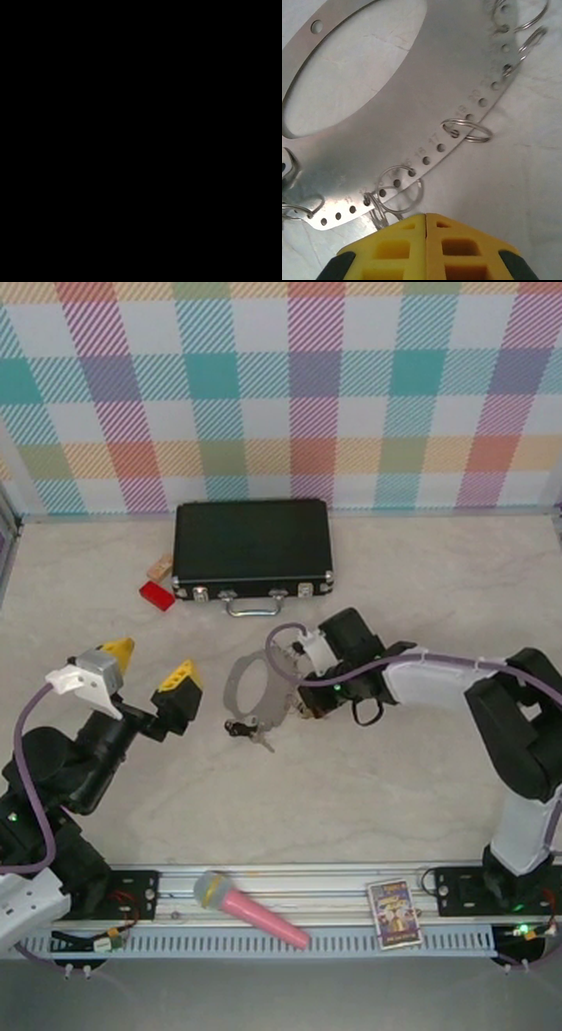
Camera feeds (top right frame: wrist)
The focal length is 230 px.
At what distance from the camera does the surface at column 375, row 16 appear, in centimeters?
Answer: 13.1 centimeters from the camera.
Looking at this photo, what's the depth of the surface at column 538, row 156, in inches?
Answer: Somewhere near 4.0 inches.
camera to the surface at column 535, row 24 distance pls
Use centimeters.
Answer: I'd estimate 10.6 centimeters.
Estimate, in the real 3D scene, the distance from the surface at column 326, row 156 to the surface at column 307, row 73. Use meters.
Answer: Close to 0.054 meters.
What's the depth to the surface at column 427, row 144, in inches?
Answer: The camera is 4.6 inches from the surface at column 427, row 144.
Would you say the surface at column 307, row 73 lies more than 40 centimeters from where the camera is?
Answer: No.
